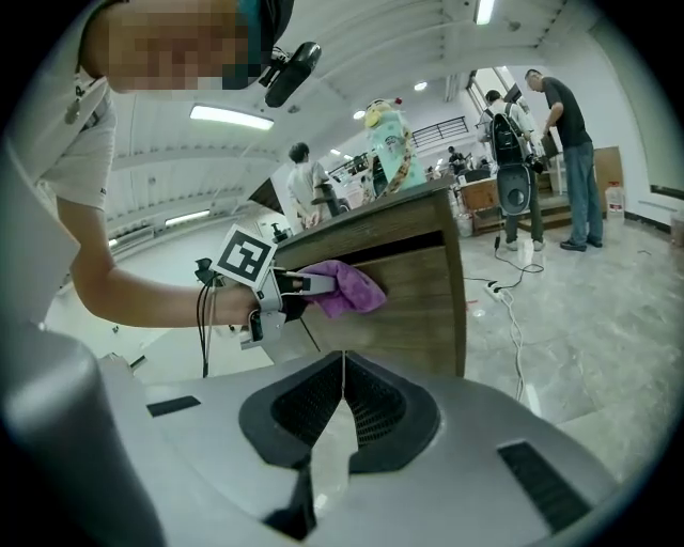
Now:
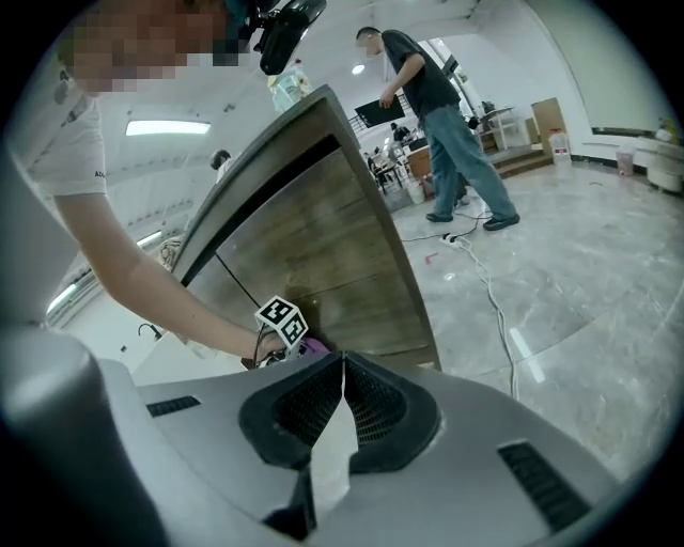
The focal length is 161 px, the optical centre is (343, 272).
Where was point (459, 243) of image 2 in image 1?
[501, 294]
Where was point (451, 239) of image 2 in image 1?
[495, 289]
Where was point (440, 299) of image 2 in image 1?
[471, 353]
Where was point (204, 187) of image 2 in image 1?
[257, 178]
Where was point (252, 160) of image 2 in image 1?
[350, 224]
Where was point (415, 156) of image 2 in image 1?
[470, 188]
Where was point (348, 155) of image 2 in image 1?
[450, 256]
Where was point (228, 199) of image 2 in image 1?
[312, 248]
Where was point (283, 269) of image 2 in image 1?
[350, 321]
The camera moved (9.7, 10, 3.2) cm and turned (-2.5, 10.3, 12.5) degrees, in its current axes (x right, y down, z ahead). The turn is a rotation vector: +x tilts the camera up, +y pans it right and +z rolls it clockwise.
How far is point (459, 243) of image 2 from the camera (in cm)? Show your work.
Match in image 1: (501, 294)
Lens distortion: too large to triangulate
Estimated depth ~ 95.3 cm
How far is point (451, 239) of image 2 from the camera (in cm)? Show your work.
Match in image 1: (495, 289)
Lens distortion: too large to triangulate
Estimated depth ~ 102.1 cm
